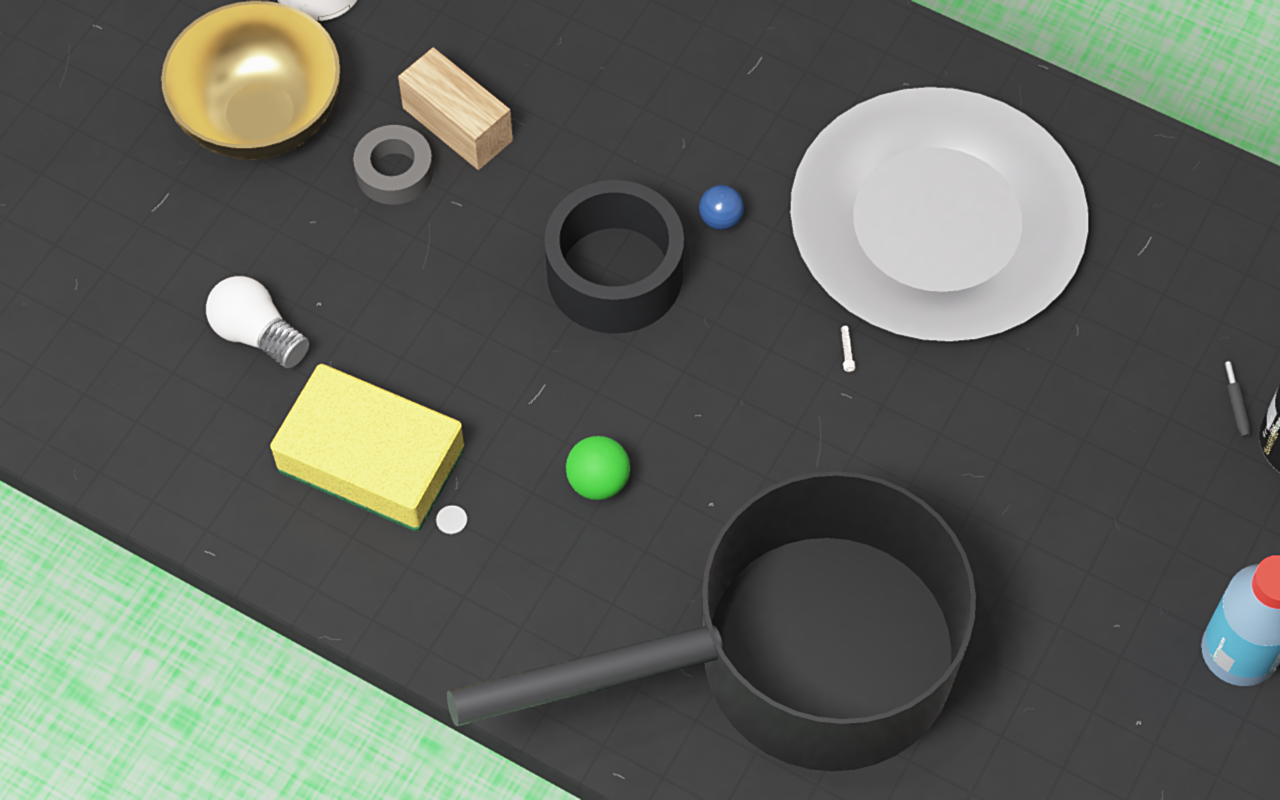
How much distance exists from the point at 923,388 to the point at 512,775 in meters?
0.70

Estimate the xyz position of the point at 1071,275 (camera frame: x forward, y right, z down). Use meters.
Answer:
(1.764, 0.302, -0.087)

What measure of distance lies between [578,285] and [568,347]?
0.175 feet

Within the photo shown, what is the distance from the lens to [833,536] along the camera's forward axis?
168.0cm

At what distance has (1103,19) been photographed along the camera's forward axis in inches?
103.86

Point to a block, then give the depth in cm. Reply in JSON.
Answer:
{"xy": [455, 108], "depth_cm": 179.8}

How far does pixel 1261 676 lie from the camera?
1627 mm

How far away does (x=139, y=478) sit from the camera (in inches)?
67.32

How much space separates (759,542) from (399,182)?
0.38m

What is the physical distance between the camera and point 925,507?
159.3cm

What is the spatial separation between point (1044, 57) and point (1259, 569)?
1.16m

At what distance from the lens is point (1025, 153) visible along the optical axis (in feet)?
5.96

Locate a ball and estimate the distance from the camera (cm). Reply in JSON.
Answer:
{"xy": [598, 468], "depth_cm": 166.7}

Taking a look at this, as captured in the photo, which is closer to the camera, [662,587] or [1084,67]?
[662,587]

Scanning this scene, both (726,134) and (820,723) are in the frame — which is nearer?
(820,723)

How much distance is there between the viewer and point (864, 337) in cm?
175.8

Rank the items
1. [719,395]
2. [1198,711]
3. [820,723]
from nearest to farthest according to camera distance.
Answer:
[820,723] → [1198,711] → [719,395]

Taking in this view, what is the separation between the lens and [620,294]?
172.0 cm

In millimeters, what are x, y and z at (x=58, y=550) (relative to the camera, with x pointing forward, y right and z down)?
(2362, -545, 141)
